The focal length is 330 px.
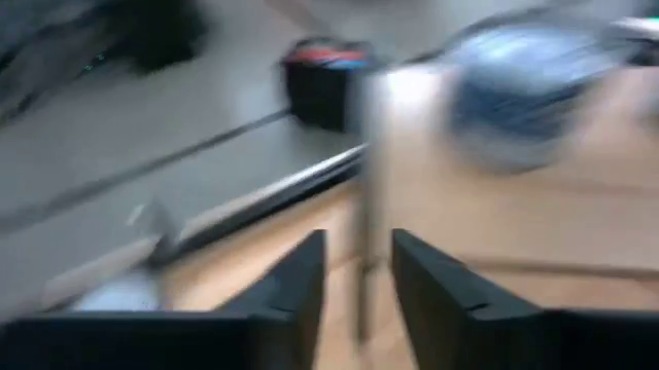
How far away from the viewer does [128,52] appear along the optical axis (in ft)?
6.590

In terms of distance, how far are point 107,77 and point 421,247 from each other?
107.89 inches

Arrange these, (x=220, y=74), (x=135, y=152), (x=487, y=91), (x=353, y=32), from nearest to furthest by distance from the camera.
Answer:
(x=487, y=91)
(x=135, y=152)
(x=353, y=32)
(x=220, y=74)

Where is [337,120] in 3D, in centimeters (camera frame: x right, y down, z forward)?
(2.3, -28.6, 142.2)

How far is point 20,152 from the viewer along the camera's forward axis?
1835 millimetres

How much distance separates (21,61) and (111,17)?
1.854 feet

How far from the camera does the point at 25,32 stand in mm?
1778

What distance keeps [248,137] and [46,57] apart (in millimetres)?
1285

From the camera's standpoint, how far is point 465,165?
21.6 centimetres

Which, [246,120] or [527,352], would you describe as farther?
[246,120]

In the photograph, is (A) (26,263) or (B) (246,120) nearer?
(A) (26,263)

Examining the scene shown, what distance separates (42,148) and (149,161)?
0.705 metres

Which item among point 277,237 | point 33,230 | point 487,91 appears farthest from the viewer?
point 33,230

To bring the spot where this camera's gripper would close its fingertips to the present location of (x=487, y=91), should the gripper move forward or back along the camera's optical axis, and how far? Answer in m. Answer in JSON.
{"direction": "forward", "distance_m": 0.073}

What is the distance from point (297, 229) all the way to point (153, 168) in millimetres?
1574

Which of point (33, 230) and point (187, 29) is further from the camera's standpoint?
point (187, 29)

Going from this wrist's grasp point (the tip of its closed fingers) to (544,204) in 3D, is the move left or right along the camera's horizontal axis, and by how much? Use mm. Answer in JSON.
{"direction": "right", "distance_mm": 120}

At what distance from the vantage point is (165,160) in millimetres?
1718

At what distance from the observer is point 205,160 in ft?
5.534

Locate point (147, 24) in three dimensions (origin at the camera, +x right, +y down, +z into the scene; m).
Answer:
(-1.077, -0.960, 1.933)

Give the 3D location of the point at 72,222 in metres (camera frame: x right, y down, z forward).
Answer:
(-1.190, 0.159, 1.516)

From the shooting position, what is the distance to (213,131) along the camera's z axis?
1.811m

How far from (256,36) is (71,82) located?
4.082 feet

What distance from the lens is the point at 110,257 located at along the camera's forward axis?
1.355 meters

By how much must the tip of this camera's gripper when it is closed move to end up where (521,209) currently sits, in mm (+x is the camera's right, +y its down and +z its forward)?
(106, -6, 93)

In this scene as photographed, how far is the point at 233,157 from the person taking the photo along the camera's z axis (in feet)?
5.525

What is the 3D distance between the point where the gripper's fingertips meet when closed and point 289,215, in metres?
0.299
